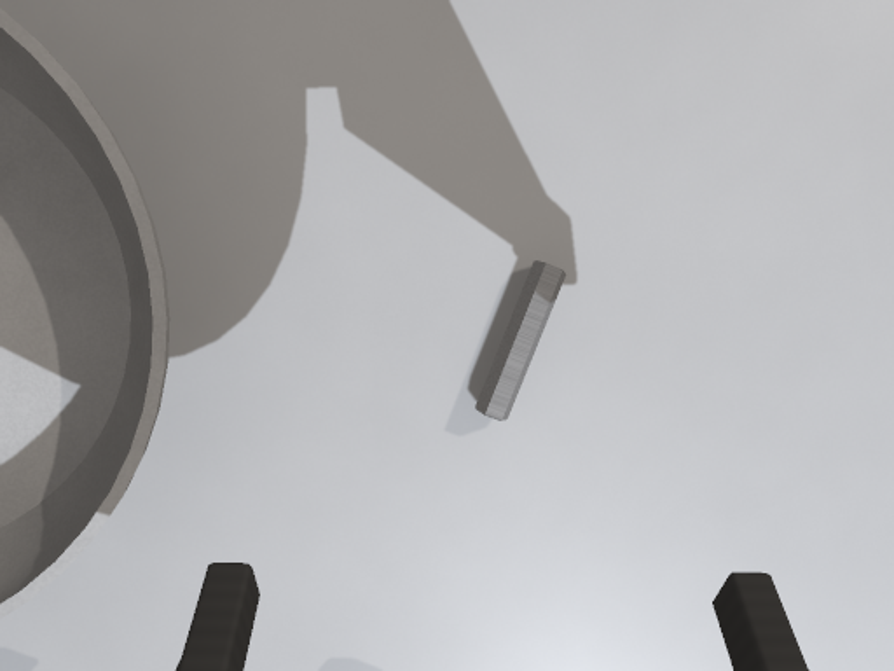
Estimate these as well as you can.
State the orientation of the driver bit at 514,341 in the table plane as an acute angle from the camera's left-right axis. 68°
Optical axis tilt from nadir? 8°
